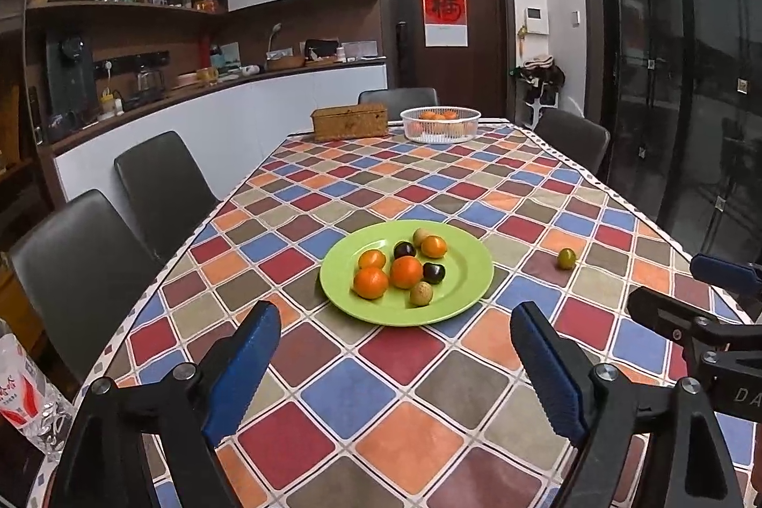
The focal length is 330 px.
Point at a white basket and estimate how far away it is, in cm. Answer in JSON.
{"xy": [424, 131], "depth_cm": 96.4}
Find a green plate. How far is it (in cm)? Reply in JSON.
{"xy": [469, 267], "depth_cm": 41.6}
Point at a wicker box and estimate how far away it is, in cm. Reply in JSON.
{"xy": [364, 118], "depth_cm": 106.3}
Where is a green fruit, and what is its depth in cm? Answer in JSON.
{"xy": [567, 259], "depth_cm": 40.8}
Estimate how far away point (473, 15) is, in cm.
217.6
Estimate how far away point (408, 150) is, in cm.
92.5
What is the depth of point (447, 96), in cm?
247.5
